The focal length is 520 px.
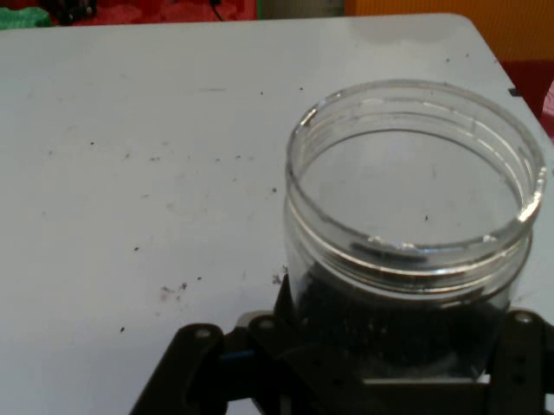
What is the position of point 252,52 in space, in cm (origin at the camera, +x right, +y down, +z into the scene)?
(-2.8, -17.8, 60.1)

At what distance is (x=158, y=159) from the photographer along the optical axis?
1.495ft

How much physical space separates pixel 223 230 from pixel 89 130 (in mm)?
194

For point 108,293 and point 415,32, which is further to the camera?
point 415,32

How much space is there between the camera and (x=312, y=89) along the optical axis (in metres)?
0.54

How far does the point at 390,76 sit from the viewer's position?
547 mm

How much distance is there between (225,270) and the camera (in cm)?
36.0

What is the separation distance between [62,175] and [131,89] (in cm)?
14.3

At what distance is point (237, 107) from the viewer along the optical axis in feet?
1.69

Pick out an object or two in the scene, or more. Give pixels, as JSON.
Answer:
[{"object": "jar", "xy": [415, 216]}]

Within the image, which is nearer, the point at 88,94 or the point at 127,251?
the point at 127,251

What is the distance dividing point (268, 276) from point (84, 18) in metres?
0.63

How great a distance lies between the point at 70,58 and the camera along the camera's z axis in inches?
23.83

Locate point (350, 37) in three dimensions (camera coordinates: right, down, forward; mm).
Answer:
(85, -200, 617)

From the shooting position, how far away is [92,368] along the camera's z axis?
30.8 cm

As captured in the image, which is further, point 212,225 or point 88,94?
point 88,94

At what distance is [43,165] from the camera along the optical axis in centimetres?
45.5

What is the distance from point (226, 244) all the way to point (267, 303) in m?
0.06
